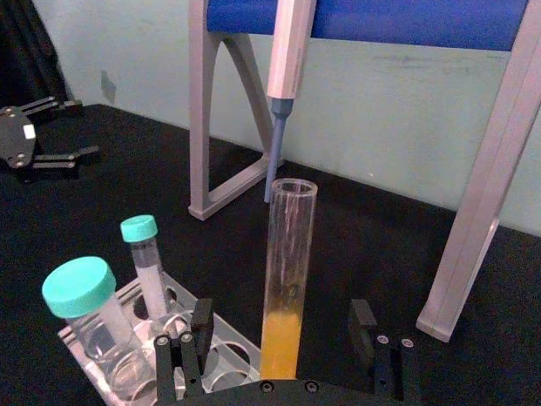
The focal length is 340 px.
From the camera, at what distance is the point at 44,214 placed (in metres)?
0.444

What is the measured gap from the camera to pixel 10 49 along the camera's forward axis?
0.779m

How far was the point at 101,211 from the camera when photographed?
443 millimetres

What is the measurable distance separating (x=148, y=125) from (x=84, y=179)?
0.684 ft

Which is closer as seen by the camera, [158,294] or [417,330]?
[158,294]

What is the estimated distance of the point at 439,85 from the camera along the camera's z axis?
1.127ft

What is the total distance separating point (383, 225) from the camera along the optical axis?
0.385 meters

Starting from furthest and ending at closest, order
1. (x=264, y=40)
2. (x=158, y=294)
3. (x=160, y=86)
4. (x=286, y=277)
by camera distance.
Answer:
(x=160, y=86), (x=264, y=40), (x=158, y=294), (x=286, y=277)

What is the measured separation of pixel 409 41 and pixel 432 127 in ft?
0.555

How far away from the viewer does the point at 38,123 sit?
1.197ft

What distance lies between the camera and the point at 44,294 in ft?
0.568

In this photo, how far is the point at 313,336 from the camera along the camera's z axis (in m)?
0.282

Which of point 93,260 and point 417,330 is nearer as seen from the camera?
point 93,260

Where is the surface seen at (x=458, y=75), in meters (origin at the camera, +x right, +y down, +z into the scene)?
(0.181, -0.123, 0.329)

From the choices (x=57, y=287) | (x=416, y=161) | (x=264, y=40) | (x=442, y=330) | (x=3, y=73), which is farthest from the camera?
(x=3, y=73)

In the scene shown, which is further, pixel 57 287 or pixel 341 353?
pixel 341 353

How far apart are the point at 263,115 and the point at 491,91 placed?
25.2 cm

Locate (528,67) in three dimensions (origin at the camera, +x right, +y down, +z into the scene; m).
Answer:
(0.140, -0.074, 0.186)

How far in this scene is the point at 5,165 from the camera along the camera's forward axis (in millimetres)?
314

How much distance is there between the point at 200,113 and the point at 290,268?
0.266 m

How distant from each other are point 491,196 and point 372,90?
0.699 feet

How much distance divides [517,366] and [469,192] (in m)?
0.137

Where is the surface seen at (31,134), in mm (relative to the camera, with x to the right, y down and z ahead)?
(-233, -67, 328)
